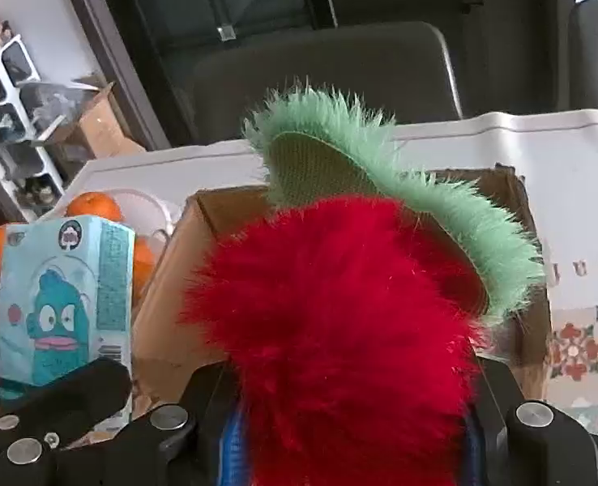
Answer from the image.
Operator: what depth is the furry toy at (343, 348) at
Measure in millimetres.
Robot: 84 mm
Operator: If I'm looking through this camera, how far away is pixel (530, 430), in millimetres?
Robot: 72 mm
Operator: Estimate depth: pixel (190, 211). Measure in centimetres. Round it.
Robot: 36 cm
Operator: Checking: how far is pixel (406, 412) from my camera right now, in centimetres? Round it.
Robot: 8 cm
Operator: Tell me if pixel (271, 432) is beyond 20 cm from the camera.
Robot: No
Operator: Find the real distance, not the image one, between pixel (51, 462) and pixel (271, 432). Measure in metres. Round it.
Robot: 0.04 m
